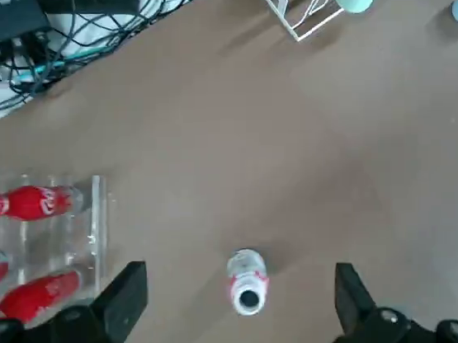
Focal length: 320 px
Estimate how far the bottle at pixel (x=26, y=204) sits to the left or right of the gripper tips. I need it in millimetres.
Answer: For the bottle at pixel (x=26, y=204): 316 millimetres left.
How far should the end effector advance along its axis to be level with the bottle at pixel (x=26, y=204) in millimetres?
Answer: About 269 millimetres along the axis.
